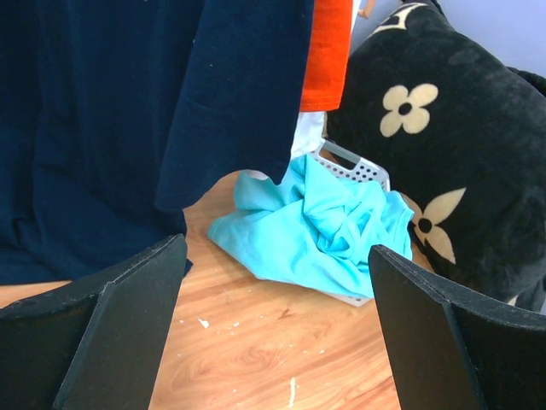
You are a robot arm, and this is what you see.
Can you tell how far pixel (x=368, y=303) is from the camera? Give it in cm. 54.5 cm
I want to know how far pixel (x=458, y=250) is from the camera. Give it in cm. 57.3 cm
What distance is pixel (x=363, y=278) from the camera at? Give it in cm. 44.1 cm
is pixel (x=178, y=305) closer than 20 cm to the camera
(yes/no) no
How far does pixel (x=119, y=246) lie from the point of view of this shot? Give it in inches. 16.1 in
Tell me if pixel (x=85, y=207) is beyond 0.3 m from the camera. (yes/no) yes
